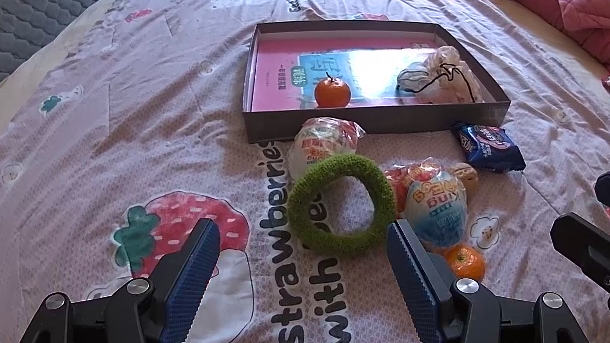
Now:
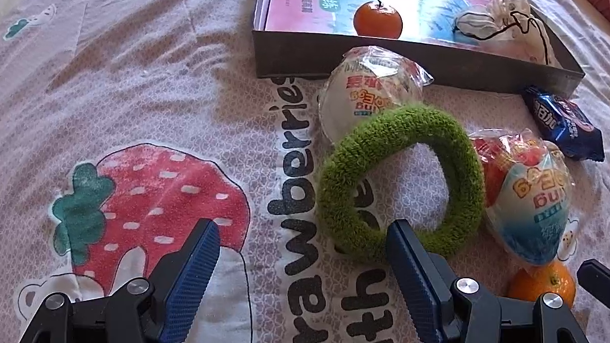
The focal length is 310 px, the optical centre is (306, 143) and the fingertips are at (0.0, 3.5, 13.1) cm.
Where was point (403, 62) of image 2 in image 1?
[340, 126]
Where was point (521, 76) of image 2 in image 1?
[449, 116]
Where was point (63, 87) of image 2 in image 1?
[105, 154]
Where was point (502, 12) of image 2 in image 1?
[435, 65]
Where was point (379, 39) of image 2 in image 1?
[330, 109]
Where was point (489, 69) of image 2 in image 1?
[419, 116]
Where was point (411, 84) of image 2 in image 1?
[345, 140]
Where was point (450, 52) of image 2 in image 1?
[385, 110]
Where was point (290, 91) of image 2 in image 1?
[271, 151]
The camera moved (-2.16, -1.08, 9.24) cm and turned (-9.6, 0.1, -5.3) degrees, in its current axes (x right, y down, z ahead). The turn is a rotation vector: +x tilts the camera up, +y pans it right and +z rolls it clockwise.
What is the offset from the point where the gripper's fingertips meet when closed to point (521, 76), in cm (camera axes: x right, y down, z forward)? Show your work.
Match in image 1: (449, 116)
Lens distortion: too large to triangulate
Estimated depth ≈ 20.3 cm
Right of the camera ≈ 17.5 cm
Down from the camera ≈ -5.4 cm
From the fingertips = (right, down, depth) - fingertips = (17.5, -5.4, 20.3) - (0.0, 3.5, 13.1) = (17.5, -8.9, 7.2) cm
Is that point where the fingertips would close? no
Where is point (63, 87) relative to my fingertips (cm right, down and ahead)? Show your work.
Match in image 1: (105, 154)
Lens distortion: too large to triangulate
Estimated depth ≈ 18.6 cm
Right of the camera ≈ -19.0 cm
Down from the camera ≈ -4.4 cm
From the fingertips = (right, down, depth) - fingertips = (-19.0, -4.4, 18.6) - (0.0, 3.5, 13.1) = (-19.0, -7.9, 5.5) cm
Is that point where the fingertips would close? no
